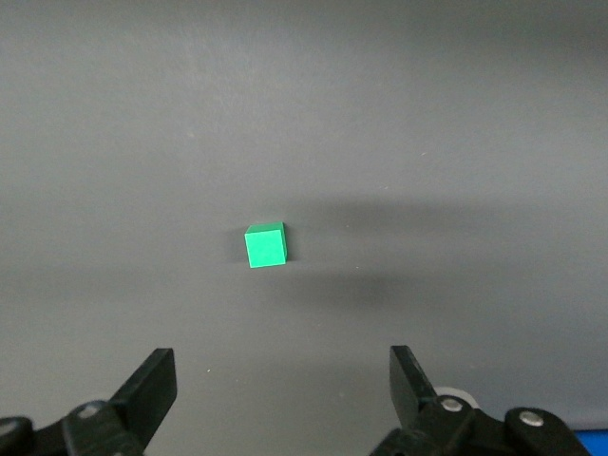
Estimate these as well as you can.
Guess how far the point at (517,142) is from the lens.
36.3 centimetres
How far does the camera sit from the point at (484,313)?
40.5 centimetres
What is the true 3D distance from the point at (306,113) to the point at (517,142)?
21.1 centimetres
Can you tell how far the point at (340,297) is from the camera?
40.0 centimetres
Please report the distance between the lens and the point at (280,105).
35.4 centimetres
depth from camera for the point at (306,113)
35.6 centimetres
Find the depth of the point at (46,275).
39.1 centimetres
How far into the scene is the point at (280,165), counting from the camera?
36.8 centimetres
